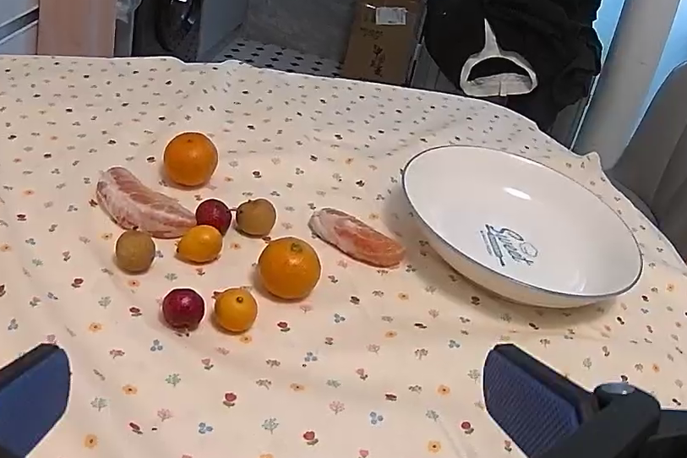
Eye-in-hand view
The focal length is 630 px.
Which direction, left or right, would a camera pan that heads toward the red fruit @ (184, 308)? Left.
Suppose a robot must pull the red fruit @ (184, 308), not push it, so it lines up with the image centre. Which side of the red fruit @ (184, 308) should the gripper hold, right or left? Right.
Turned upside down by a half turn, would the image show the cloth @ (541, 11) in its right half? No.
